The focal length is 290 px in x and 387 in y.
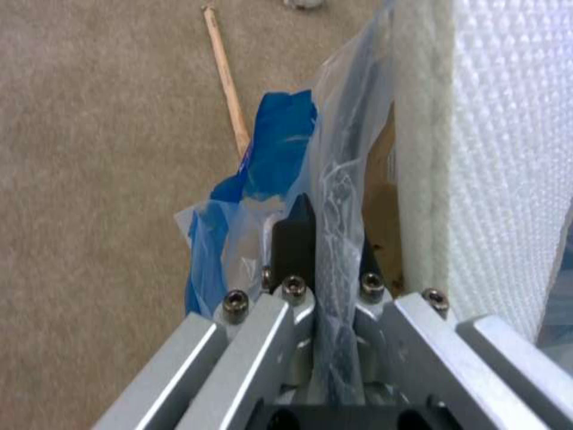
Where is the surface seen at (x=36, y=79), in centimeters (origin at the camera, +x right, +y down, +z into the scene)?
(-33.5, -13.9, 38.7)

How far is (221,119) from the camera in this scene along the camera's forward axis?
442 millimetres

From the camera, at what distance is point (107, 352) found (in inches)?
12.19

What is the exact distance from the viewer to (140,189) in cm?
37.6

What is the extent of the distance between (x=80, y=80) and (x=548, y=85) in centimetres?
49.8

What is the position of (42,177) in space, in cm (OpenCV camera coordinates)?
(-29.5, -3.6, 34.8)

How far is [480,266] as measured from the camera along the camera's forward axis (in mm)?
121

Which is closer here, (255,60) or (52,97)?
(52,97)

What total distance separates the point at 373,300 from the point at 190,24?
1.675 ft

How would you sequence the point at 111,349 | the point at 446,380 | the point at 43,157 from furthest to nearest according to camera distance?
the point at 43,157
the point at 111,349
the point at 446,380

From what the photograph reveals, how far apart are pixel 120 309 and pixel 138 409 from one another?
30.8 centimetres

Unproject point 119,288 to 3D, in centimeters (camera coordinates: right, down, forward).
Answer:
(-19.1, 6.1, 33.2)

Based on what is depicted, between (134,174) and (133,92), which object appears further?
(133,92)

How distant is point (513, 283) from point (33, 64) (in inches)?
21.68

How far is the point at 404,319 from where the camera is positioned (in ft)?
0.27

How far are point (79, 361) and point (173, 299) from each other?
10.2 cm

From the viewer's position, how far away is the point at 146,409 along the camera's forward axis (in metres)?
0.06

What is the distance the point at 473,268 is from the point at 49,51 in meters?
0.54

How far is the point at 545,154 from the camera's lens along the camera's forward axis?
12.0 cm

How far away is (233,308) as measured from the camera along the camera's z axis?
9.5cm

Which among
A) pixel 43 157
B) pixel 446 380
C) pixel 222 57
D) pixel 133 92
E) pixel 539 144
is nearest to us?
pixel 446 380

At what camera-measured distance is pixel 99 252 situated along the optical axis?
33.9cm

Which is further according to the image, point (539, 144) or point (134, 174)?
point (134, 174)
